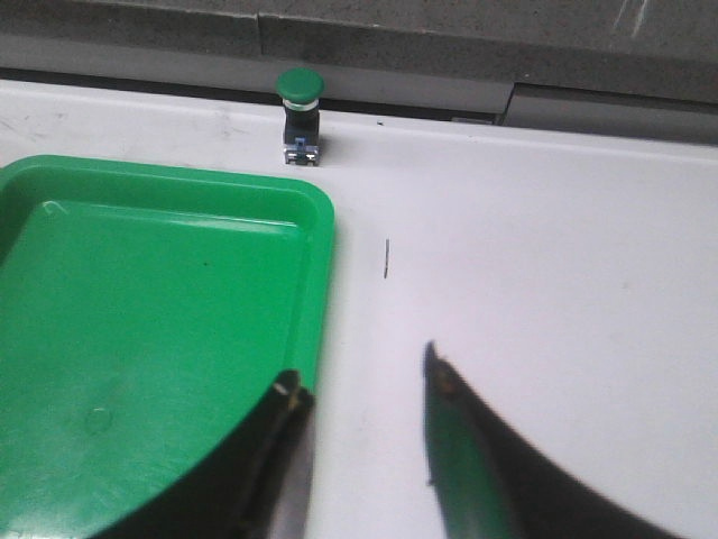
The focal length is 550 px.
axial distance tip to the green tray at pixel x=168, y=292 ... 10.6 inches.
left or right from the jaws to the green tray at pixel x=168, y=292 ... Left.
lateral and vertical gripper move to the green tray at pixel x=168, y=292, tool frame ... Left 5.5 inches, down 3.7 inches.
